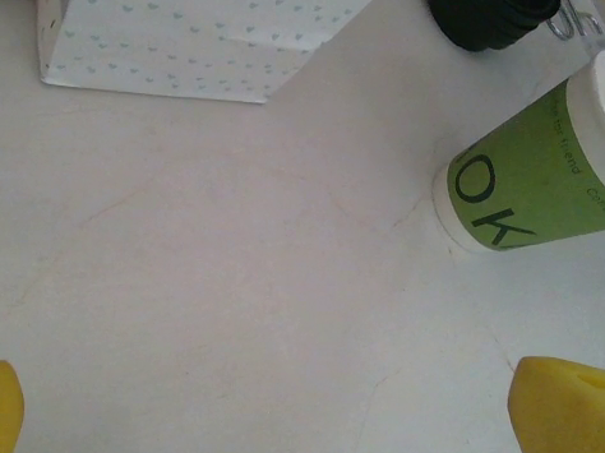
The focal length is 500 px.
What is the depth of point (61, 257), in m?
0.19
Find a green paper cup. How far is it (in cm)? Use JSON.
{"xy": [571, 167], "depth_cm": 23.2}
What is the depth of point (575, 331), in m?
0.33
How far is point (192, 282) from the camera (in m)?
0.21
